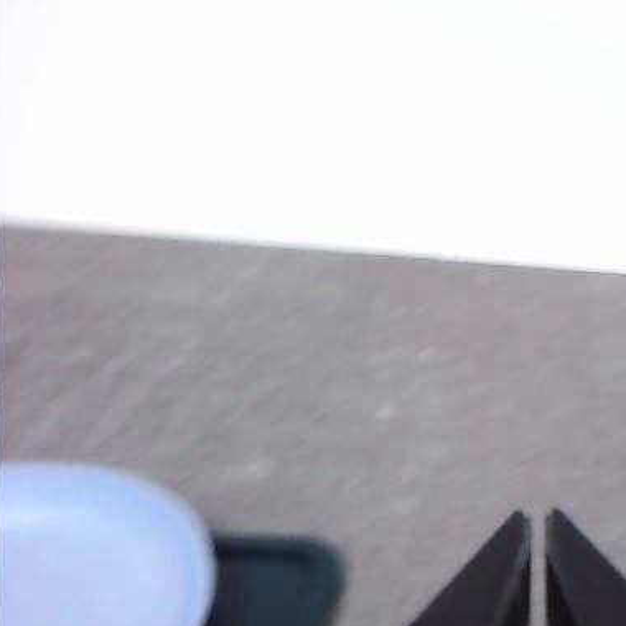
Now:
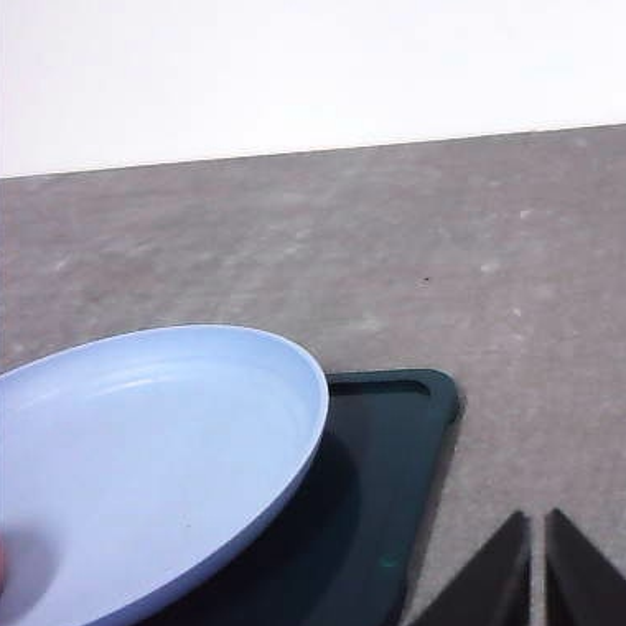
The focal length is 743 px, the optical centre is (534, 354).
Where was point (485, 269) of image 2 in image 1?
[380, 416]
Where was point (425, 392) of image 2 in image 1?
[307, 568]
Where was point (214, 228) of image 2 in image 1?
[93, 321]
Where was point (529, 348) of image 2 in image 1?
[418, 518]
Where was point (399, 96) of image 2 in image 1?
[310, 205]
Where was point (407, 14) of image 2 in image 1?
[330, 133]
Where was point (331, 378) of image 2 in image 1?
[214, 537]
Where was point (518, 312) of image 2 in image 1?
[410, 474]
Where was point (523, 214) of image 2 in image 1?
[422, 356]
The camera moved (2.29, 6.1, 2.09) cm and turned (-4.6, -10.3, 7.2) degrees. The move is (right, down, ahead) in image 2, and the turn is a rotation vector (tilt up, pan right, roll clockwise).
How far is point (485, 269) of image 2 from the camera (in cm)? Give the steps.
In image 1: (380, 416)
Lens distortion: small
With the camera's turn undone = (380, 416) rotated by (4.6, 10.3, -7.2) degrees = (521, 366)
Parallax in y = 366 − 269 = 97 px
Pixels from centre = 366 − 354 = 12 px
Depth = (focal length × move down − pixels from centre × move ahead) ÷ parallax = (743 × 6.1 − 12 × 2.09) ÷ 97 = (4532.3 − 25.08) ÷ 97 = 4507.22 ÷ 97 = 46.5 cm
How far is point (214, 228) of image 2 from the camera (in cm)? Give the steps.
In image 1: (93, 321)
Lens distortion: small
With the camera's turn undone = (93, 321) rotated by (4.6, 10.3, -7.2) degrees = (252, 309)
Parallax in y = 309 − 228 = 81 px
Pixels from centre = 309 − 354 = -45 px
Depth = (focal length × move down − pixels from centre × move ahead) ÷ parallax = (743 × 6.1 − (-45) × 2.09) ÷ 81 = (4532.3 − (-94.05)) ÷ 81 = 4626.35 ÷ 81 = 57.1 cm
